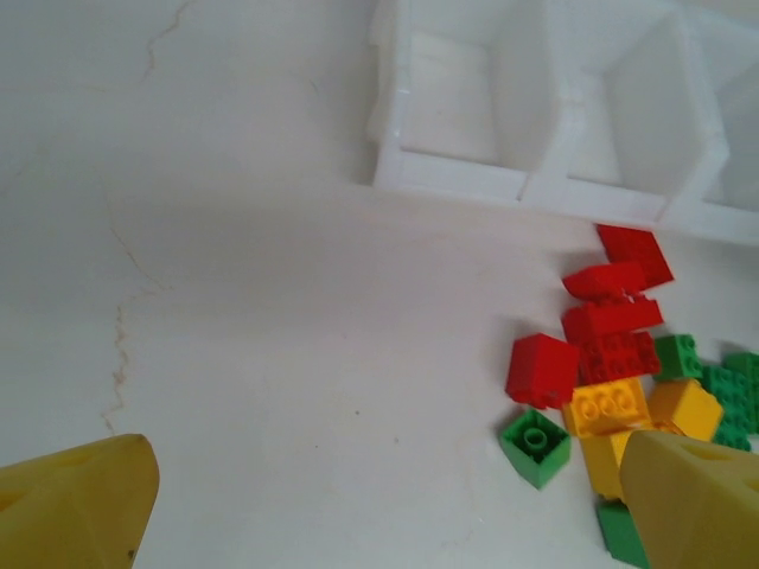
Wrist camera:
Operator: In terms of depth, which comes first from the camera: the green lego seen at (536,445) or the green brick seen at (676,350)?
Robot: The green lego
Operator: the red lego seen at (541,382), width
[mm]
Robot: 42 millimeters
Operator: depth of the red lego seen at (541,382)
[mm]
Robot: 290 millimeters
